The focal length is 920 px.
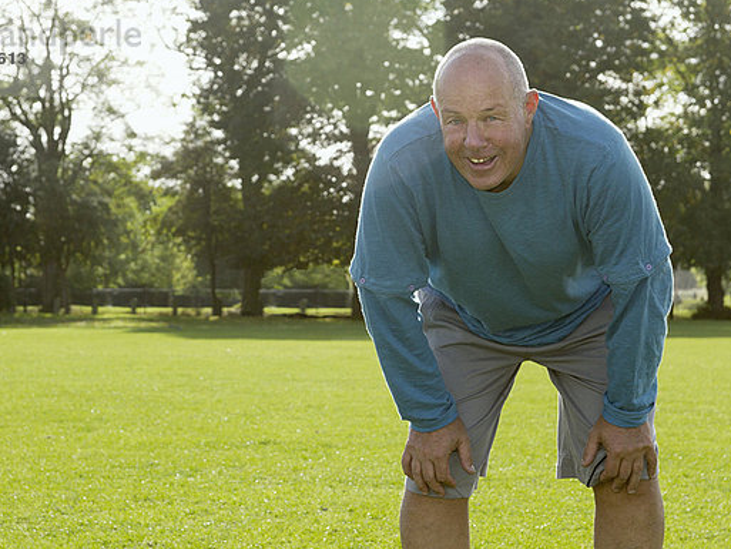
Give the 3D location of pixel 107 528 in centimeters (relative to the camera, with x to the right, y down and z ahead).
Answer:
(-120, 118, 426)

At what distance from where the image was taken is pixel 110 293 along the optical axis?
54.2m

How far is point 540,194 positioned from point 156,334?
21.7 metres

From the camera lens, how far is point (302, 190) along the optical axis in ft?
116

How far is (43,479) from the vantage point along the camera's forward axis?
5316 mm

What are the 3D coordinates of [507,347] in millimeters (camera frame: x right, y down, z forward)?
(467, 238, 3022)

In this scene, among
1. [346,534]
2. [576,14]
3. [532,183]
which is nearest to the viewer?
[532,183]

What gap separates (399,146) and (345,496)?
2682mm

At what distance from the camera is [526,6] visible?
110 ft

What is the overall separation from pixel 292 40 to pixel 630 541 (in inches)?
1338

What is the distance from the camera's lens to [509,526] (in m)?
4.30

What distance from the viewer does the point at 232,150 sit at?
3491 cm

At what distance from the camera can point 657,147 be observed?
35528mm

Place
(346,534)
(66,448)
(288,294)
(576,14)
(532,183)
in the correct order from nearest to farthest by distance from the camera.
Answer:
(532,183), (346,534), (66,448), (576,14), (288,294)

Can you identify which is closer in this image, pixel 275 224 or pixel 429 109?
pixel 429 109

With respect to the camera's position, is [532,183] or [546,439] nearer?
[532,183]

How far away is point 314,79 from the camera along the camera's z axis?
3432 centimetres

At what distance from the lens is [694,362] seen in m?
14.0

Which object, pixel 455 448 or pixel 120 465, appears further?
pixel 120 465

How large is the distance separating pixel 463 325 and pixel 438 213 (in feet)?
1.61

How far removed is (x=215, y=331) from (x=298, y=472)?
2011 cm

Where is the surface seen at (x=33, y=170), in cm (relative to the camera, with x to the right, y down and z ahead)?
(-1429, -448, 3957)

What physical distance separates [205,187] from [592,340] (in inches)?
1337
